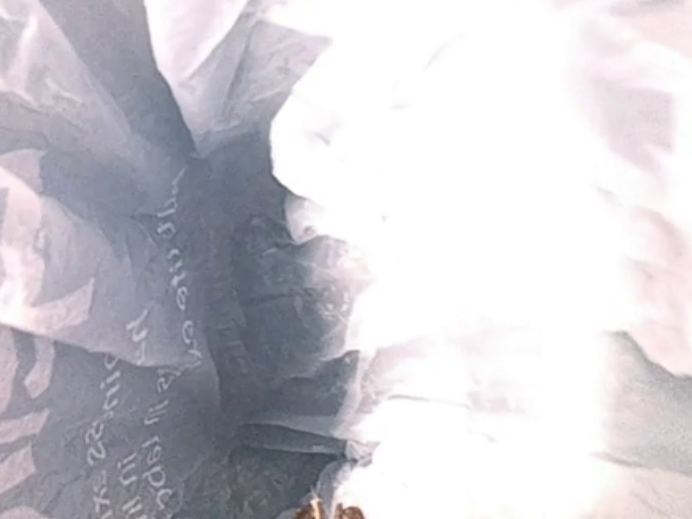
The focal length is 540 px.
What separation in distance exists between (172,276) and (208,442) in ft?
0.326

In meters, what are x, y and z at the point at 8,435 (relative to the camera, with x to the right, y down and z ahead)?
(-0.082, 0.044, 0.109)

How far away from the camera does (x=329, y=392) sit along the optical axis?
0.713 feet

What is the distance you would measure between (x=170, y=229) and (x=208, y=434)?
10.8cm

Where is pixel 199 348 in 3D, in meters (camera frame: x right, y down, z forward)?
(-0.053, 0.033, 0.189)

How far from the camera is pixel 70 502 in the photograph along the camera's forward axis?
135 mm

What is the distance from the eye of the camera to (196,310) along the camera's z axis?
183 millimetres

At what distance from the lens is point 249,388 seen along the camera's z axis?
9.18 inches

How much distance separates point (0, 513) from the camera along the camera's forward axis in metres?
0.106

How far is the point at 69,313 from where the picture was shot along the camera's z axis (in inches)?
3.96

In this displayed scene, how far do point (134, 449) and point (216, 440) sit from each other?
6.1cm

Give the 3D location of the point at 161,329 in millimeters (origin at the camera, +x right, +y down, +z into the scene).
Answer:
(-54, 21, 151)

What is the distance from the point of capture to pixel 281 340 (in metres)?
0.217

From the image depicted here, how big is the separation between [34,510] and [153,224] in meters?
0.088

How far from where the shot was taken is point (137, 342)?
13.5 centimetres

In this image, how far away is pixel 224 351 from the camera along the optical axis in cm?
22.1
